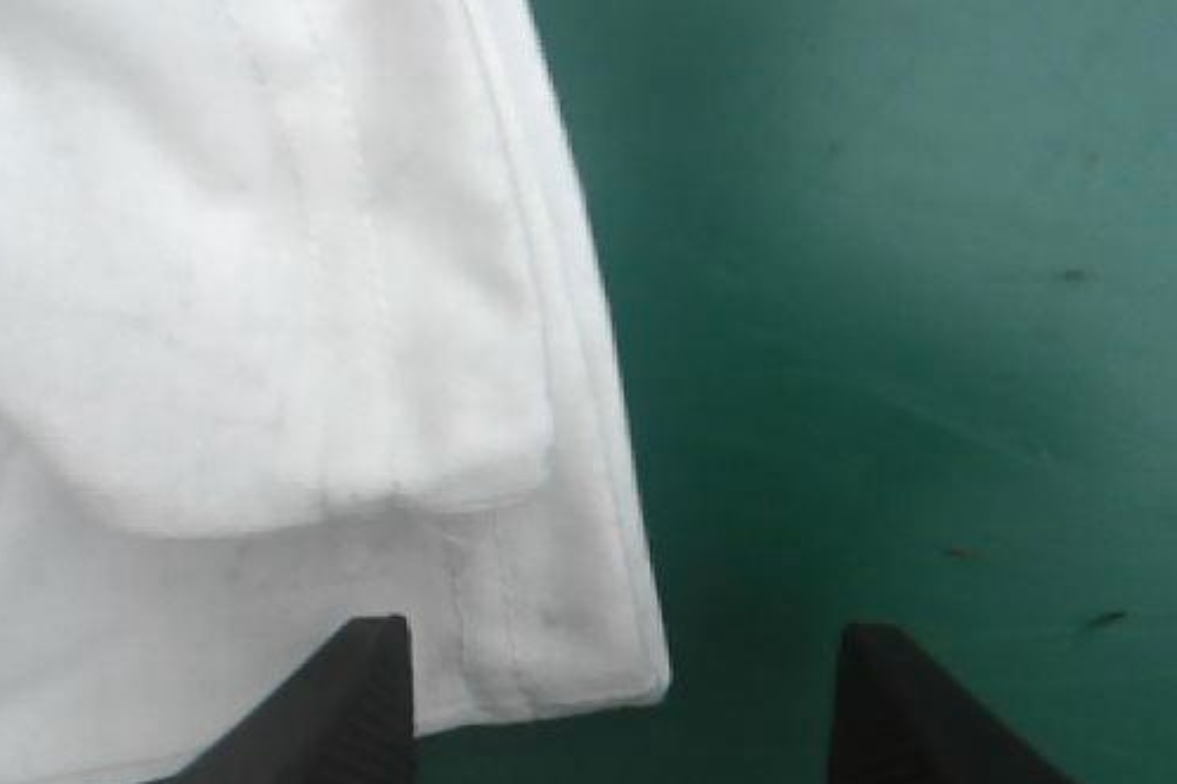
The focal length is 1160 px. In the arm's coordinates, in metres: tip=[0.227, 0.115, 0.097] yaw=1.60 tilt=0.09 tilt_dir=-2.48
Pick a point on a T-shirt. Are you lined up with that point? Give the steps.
T-shirt: pixel (237, 364)
Going straight down, the gripper lands at: (627, 652)
Offset right in the image ≈ -0.041 m
Offset up in the image ≈ 0.034 m
Image right, in the arm's axes = (cos(yaw), sin(yaw)) = (cos(1.60), sin(1.60)) = (-0.029, 1.000)
Image up, in the arm's axes = (-sin(yaw), cos(yaw)) = (-1.000, -0.029)
Move = offset right * image right + offset up * image up = -0.041 * (-0.029, 1.000) + 0.034 * (-1.000, -0.029) = (-0.033, -0.042) m
Target = tip + move = (0.227, 0.115) + (-0.033, -0.042) = (0.194, 0.073) m
Distance to move = sqrt((-0.033)^2 + (-0.042)^2) = 0.053 m
Lined up (within 0.02 m)? 0.053 >= 0.02, so no
